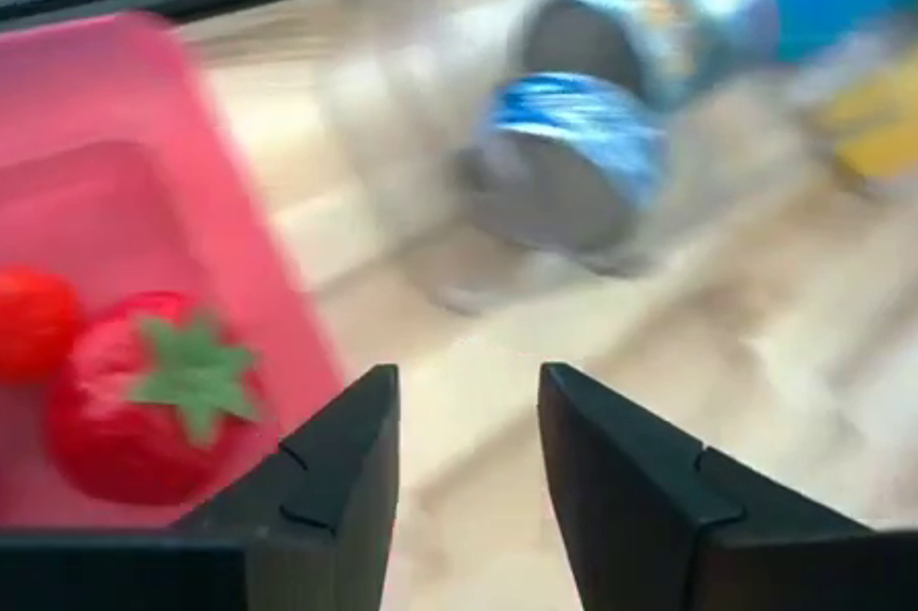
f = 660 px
jaw alignment to the pink tray located at 197,103 = Left 0.083m; up 0.033m.
the small red round fruit located at 13,323 lateral side = Left.
